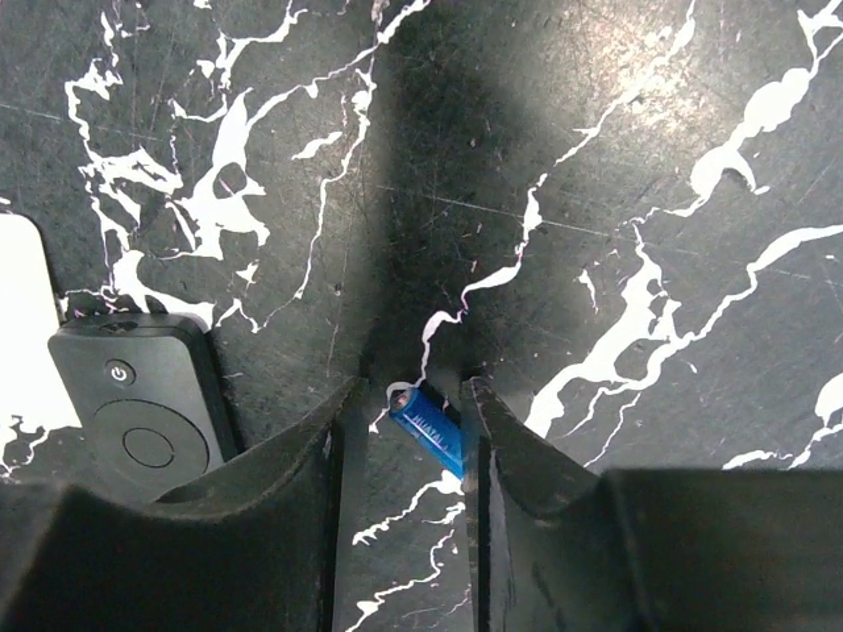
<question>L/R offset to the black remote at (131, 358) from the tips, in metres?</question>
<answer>0.069 to the left</answer>
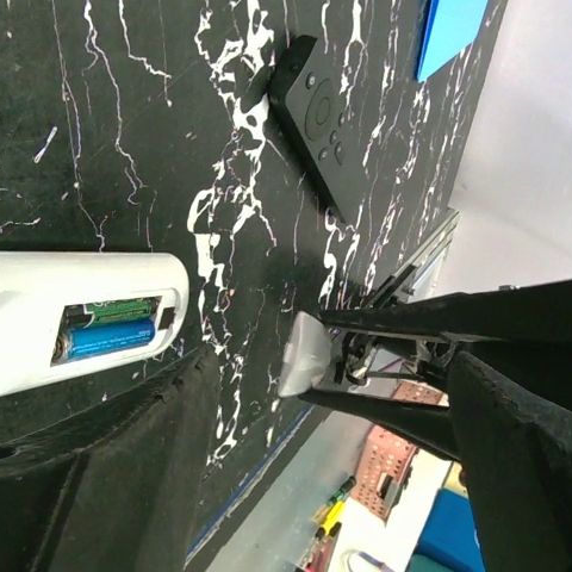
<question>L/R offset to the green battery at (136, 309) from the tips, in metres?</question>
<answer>0.073 to the left</answer>
